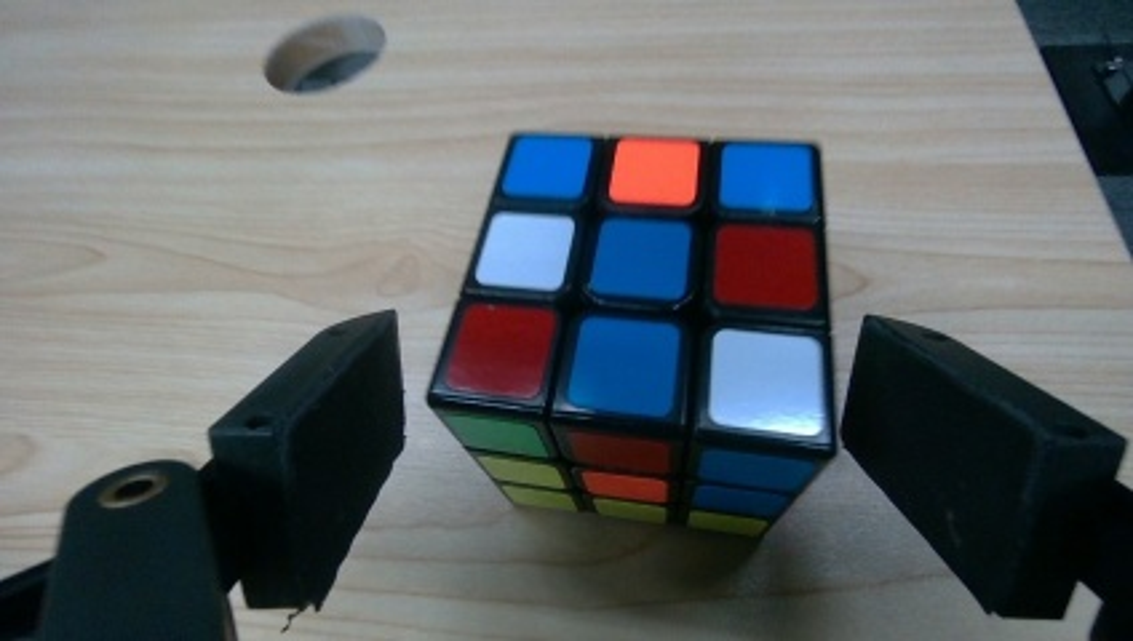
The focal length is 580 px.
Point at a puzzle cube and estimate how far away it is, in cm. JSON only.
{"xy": [631, 391], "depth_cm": 8.0}
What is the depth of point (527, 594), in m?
0.12
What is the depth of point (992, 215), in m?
0.15
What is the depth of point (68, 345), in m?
0.17
